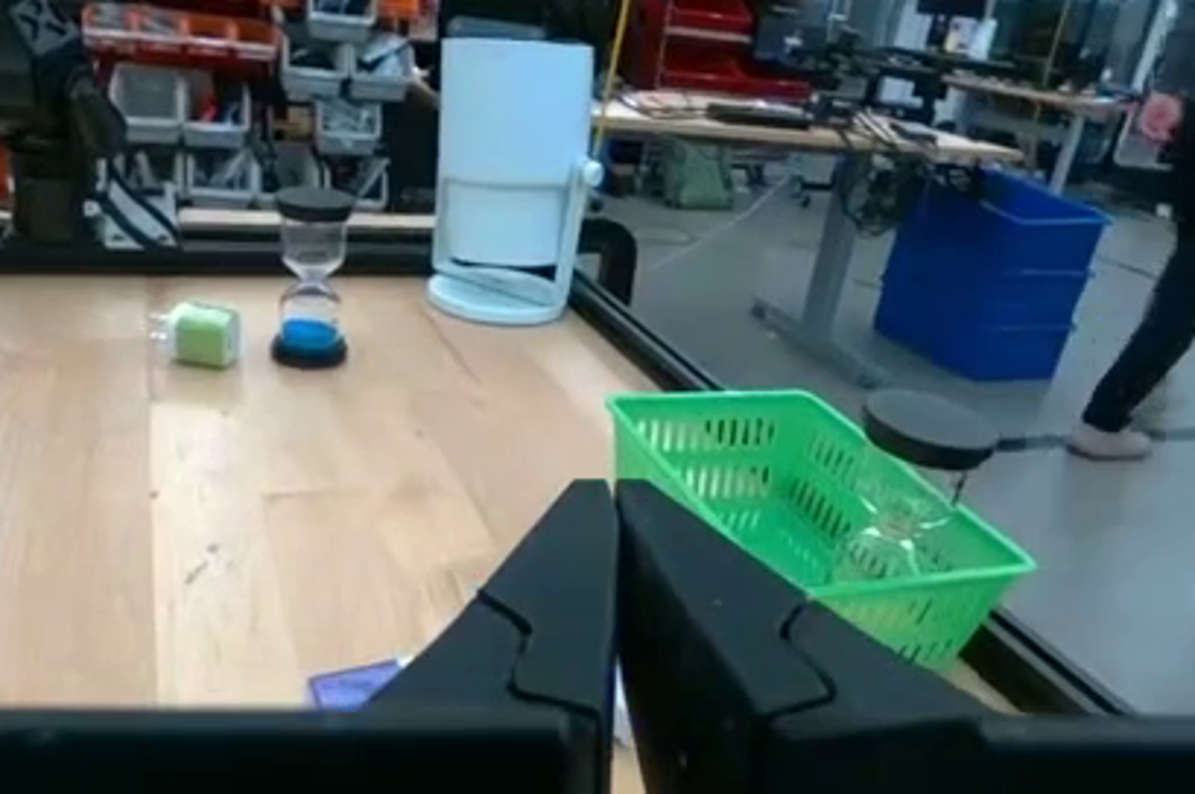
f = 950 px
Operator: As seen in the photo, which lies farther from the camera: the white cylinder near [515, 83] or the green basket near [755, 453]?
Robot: the white cylinder
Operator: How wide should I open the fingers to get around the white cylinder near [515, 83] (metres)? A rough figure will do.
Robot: 0.10 metres
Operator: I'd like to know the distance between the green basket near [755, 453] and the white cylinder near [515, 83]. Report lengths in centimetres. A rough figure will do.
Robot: 30 centimetres
